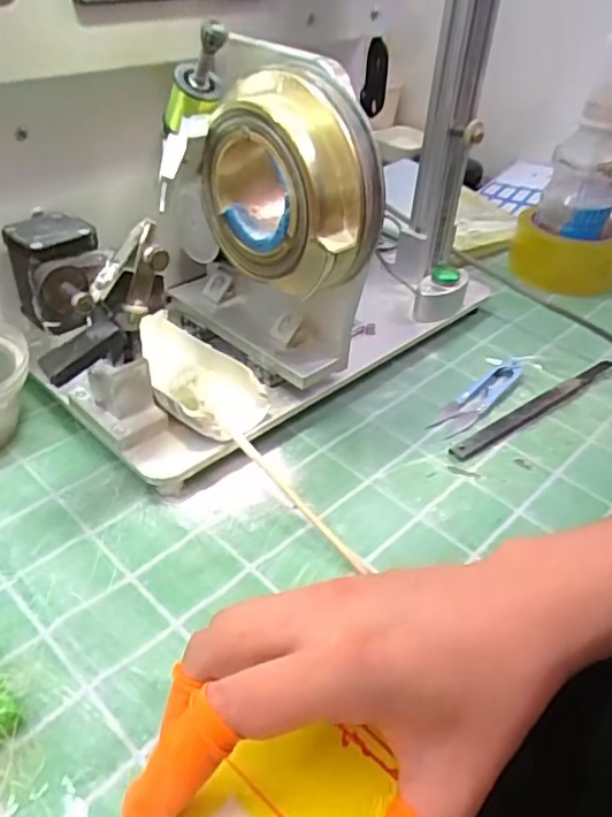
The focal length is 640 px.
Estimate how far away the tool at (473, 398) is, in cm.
46.6
